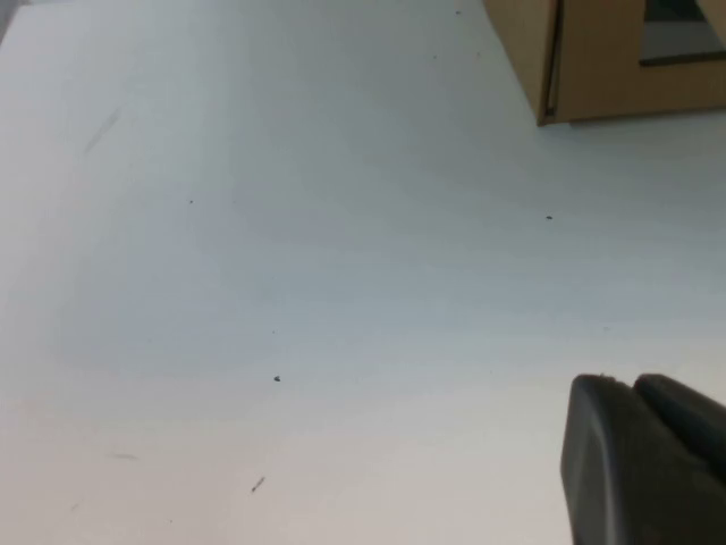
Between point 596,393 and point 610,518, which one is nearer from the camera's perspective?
point 610,518

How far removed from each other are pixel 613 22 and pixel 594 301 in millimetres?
170

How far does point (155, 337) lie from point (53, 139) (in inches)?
8.62

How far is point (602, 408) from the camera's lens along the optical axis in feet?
0.329

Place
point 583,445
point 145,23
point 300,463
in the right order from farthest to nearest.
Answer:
point 145,23 → point 300,463 → point 583,445

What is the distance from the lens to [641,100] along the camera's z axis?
411mm

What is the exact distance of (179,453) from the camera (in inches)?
10.40

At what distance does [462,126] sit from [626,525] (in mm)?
390

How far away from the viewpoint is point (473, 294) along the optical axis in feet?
1.046

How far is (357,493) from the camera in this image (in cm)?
24.6

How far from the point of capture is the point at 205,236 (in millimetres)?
368

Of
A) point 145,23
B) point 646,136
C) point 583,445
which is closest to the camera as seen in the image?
point 583,445

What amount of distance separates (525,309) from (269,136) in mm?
217

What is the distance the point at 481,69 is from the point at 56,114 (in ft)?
0.993

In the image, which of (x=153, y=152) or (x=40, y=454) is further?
(x=153, y=152)

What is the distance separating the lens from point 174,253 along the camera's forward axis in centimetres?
35.9

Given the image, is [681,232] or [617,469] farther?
[681,232]

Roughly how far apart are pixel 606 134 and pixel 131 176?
0.288 meters

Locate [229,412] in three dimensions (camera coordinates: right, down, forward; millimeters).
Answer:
(-51, 53, 277)

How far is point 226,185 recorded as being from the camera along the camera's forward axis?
405 millimetres

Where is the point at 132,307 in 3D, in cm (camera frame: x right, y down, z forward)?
(-10.7, 1.2, 33.0)

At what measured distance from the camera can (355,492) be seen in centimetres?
24.6

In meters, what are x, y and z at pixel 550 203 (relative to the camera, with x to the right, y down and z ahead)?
(0.104, -0.042, 0.368)
